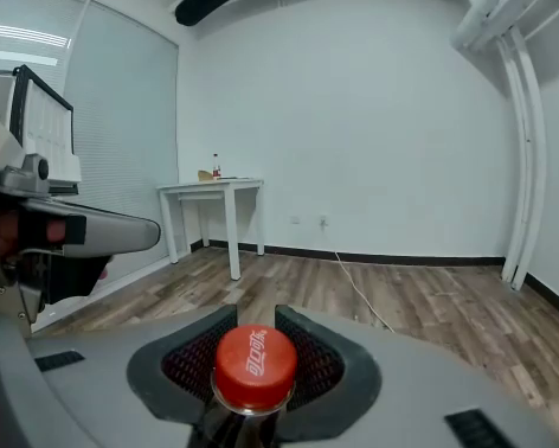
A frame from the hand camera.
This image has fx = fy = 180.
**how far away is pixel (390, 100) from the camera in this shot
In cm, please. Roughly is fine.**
118

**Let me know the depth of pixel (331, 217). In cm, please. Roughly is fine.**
159

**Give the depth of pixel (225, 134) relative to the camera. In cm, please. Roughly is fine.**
168

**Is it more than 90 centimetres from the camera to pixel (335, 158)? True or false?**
True.

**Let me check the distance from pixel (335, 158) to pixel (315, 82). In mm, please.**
707

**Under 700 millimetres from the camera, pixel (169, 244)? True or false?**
False.

